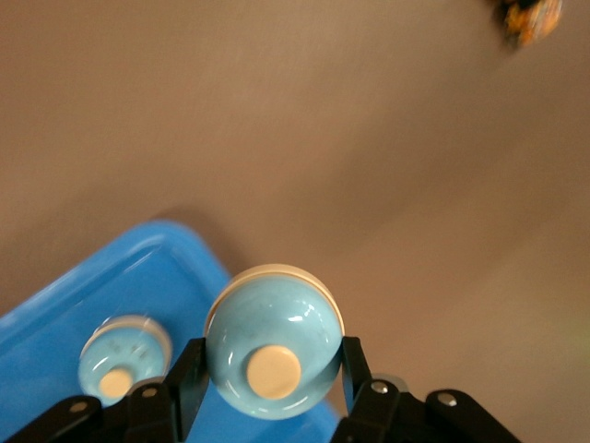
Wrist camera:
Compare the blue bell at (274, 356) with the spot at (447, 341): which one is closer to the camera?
blue bell at (274, 356)
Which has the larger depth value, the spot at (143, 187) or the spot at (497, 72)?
spot at (497, 72)
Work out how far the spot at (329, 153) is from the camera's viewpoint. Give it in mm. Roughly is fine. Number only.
303
